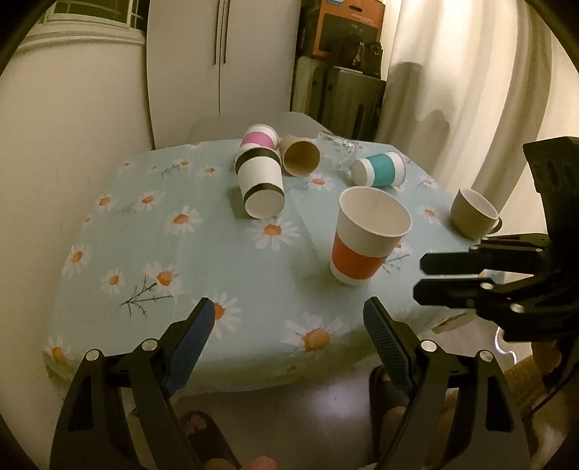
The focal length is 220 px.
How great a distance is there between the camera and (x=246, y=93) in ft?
4.08

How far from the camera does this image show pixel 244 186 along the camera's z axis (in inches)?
11.30

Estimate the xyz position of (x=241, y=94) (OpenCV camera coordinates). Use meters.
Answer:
(-0.336, -0.991, 1.246)

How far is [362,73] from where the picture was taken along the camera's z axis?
89.7cm

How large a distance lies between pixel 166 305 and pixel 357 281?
0.21 m

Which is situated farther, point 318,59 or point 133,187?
point 318,59

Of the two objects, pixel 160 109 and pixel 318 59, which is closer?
pixel 318 59

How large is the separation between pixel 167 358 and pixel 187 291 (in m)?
0.16

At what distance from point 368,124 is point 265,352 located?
1282mm

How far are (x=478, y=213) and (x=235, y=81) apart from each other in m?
1.50

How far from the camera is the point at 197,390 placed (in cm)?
21.2

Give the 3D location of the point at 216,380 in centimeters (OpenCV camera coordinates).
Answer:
(-7.6, 14.0, 18.6)

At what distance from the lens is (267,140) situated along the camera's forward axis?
1.261ft

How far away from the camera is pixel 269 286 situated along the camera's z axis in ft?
0.77

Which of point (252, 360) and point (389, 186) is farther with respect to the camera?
point (389, 186)

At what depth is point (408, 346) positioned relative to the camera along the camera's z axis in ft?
0.24

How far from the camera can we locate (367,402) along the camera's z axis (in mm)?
466

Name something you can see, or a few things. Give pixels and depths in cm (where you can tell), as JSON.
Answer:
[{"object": "pink-banded cup", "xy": [258, 137], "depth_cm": 37.8}, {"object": "brown cup", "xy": [299, 156], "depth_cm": 39.5}, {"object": "mug", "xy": [472, 213], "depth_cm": 29.5}, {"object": "black-banded cup", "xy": [261, 181], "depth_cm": 27.8}, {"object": "clear glass", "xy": [338, 148]}, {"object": "teal-banded cup", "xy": [379, 170], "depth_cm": 36.3}]
